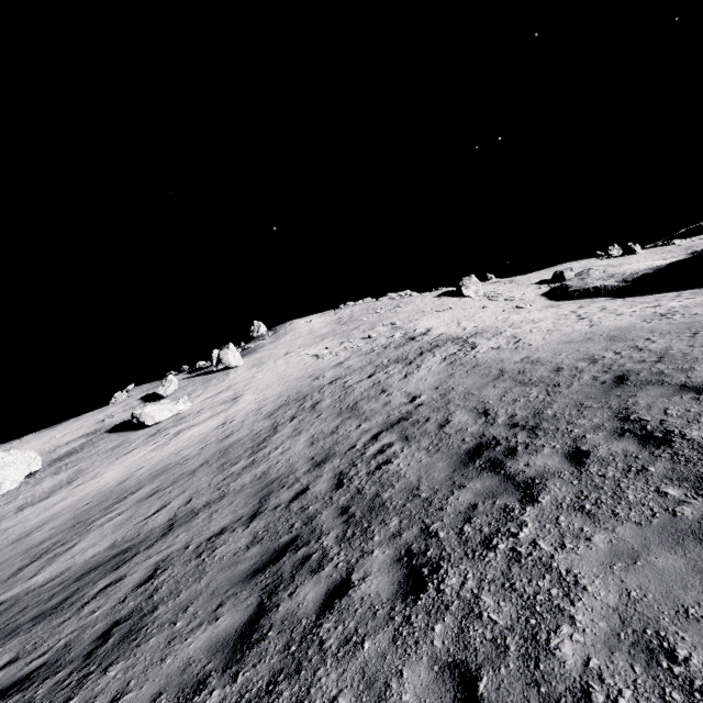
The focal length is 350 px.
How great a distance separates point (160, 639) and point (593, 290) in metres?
44.0

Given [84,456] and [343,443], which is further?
[84,456]

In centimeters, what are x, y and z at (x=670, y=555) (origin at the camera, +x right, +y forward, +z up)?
(293, 323, -187)

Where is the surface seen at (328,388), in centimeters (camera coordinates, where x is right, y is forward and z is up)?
(-124, 1942, -203)

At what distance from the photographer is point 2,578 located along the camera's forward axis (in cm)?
1021

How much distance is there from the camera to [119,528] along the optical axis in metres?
10.8

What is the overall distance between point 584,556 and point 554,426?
3796mm

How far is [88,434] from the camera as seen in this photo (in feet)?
86.6

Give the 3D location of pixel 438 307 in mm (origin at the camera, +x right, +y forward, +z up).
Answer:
(11444, 46062, 5830)

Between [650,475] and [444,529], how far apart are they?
8.83 feet

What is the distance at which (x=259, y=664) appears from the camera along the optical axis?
147 inches

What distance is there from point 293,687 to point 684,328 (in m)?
13.7

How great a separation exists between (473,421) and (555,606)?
594 cm

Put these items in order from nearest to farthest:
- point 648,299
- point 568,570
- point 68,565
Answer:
point 568,570 → point 68,565 → point 648,299

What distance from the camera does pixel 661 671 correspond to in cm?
238

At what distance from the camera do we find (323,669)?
3.37m

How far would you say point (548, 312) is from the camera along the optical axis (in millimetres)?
28953

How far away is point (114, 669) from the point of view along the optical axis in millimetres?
4535

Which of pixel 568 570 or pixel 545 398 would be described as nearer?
pixel 568 570

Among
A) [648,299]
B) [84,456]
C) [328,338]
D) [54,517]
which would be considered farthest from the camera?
[328,338]

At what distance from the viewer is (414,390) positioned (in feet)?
45.7

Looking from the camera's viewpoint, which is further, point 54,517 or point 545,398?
point 54,517

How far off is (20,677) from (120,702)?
9.27 feet
